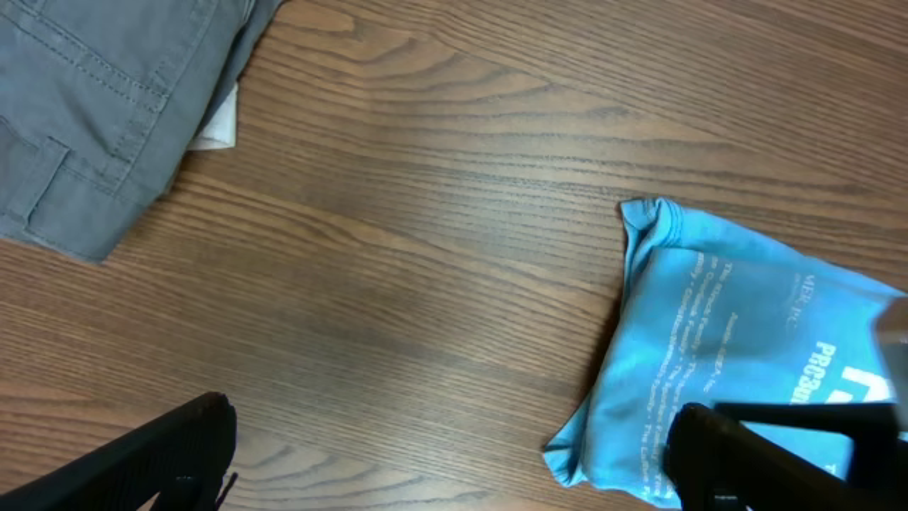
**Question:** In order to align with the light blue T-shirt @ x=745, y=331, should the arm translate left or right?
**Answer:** right

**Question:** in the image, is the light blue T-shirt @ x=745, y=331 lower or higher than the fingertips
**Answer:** higher

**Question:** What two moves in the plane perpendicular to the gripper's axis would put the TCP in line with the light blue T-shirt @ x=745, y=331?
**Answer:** right 18.8 cm, down 10.1 cm

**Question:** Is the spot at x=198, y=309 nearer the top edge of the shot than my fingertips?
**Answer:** yes

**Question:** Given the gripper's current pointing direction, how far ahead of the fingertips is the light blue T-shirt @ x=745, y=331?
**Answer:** 17.4 cm

